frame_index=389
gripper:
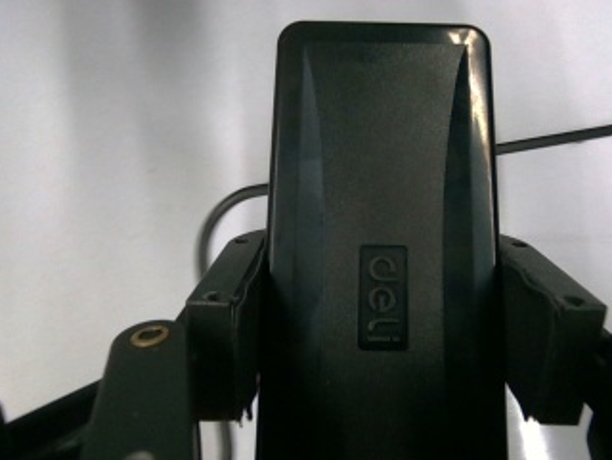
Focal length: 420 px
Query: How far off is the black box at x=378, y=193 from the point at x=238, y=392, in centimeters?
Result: 4.3 cm
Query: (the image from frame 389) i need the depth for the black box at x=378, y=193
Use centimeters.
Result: 7.9 cm
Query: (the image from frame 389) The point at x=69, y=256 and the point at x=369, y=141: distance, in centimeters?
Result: 9.4 cm
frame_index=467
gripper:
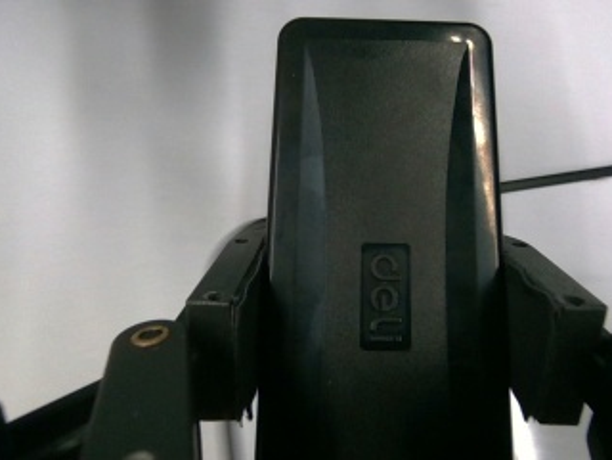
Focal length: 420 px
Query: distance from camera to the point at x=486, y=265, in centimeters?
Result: 7.5 cm
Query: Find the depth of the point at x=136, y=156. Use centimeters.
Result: 12.5 cm
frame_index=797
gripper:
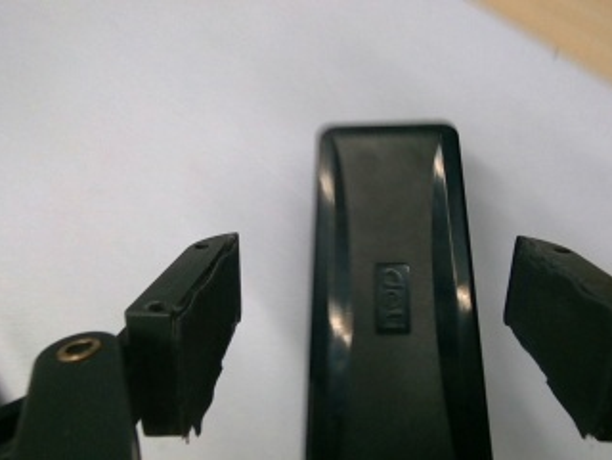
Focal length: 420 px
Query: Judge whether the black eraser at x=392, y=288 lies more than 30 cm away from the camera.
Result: nope
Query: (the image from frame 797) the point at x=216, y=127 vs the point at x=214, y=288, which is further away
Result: the point at x=216, y=127
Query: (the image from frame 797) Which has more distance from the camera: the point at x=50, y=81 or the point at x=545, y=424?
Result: the point at x=50, y=81
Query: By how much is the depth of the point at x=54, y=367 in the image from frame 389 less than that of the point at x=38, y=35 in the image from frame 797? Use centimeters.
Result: 11.3 cm
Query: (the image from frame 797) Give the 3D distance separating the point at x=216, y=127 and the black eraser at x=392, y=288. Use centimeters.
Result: 11.3 cm
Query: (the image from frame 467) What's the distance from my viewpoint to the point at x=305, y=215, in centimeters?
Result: 7.8 cm
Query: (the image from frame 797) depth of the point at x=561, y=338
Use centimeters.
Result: 7.8 cm
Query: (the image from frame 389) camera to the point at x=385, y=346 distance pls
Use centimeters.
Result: 7.5 cm
